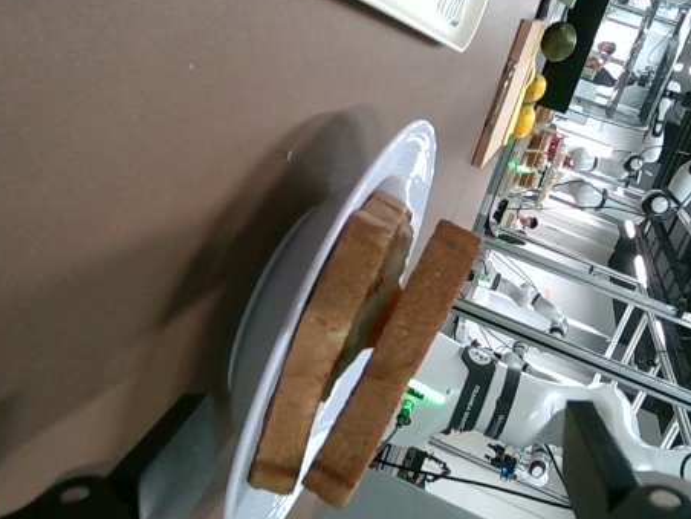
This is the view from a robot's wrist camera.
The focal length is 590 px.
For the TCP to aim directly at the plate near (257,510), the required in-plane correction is three inches to the left and three inches down.
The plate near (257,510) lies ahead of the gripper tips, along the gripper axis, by four inches.
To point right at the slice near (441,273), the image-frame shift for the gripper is up.
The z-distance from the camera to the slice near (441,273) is nine inches.
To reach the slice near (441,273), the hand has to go right.
